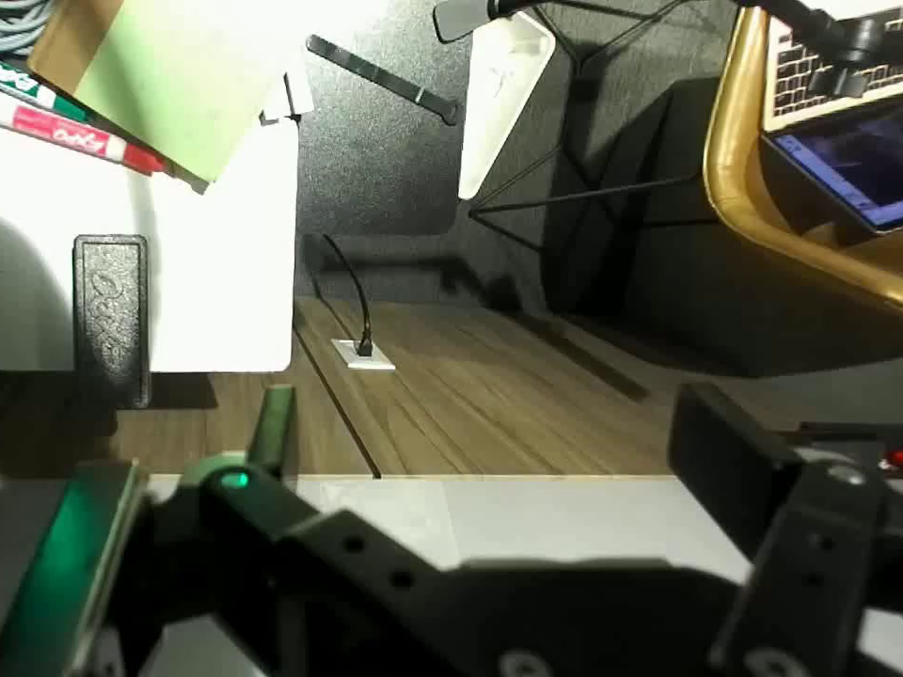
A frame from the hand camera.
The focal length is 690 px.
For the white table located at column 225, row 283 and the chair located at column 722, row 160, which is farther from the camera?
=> The chair.
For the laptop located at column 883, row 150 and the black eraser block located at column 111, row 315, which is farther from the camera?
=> The laptop.
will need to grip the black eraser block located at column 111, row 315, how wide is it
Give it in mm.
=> 52 millimetres.
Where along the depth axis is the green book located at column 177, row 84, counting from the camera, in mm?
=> 470 millimetres.
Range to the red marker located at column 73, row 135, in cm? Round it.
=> 48 centimetres.
